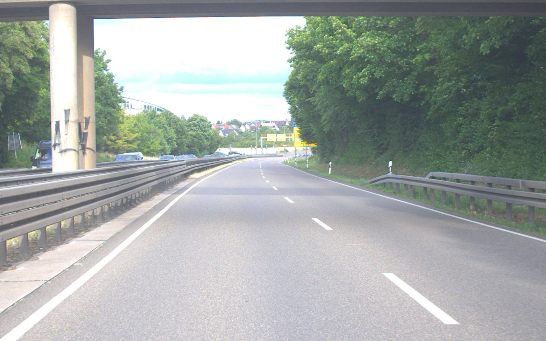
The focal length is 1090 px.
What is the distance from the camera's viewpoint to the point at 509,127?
143 ft

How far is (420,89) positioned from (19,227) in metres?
42.0

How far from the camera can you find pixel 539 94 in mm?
42149

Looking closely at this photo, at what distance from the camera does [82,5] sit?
78.6 feet

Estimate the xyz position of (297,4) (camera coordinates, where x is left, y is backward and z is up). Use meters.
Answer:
(-0.58, -26.13, 3.96)

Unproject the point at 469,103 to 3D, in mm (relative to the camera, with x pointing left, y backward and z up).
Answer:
(-9277, -51637, 3159)

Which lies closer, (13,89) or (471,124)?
(471,124)

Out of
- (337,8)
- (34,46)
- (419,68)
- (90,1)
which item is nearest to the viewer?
(90,1)

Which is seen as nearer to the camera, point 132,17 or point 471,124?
point 132,17

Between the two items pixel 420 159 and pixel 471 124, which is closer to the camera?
pixel 471 124

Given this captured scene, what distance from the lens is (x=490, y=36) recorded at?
3751 centimetres

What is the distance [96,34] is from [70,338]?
18754mm

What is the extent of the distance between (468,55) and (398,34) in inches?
589

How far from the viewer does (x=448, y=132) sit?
59.2m

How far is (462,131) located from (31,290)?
42.7 metres

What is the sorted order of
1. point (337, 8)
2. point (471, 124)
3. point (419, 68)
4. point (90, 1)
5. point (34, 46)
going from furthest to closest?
point (34, 46) > point (419, 68) > point (471, 124) > point (337, 8) > point (90, 1)

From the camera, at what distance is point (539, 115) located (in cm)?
4095

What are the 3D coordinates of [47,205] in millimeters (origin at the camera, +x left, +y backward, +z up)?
(3121, -15065, -473)

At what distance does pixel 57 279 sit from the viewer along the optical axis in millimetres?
12779

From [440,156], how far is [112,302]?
148 feet

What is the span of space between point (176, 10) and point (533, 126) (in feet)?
59.0

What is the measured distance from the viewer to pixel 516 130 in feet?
142

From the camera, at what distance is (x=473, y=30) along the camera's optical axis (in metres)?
40.4
